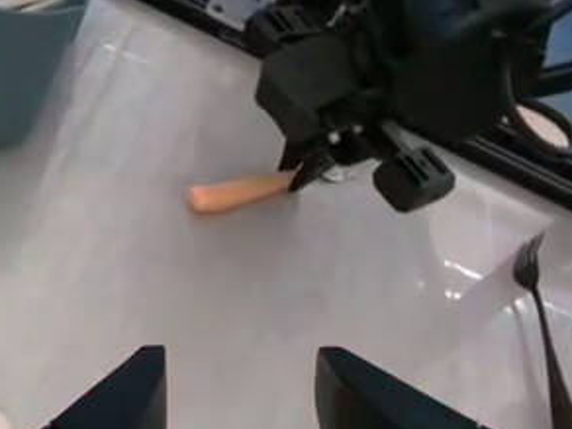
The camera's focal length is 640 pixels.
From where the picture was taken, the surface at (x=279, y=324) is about 43.5 centimeters away.
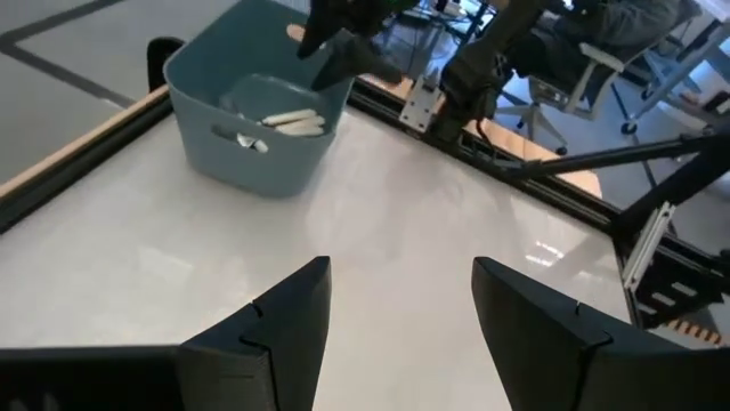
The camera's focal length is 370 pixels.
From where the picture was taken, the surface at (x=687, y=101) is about 340.5 centimeters away.
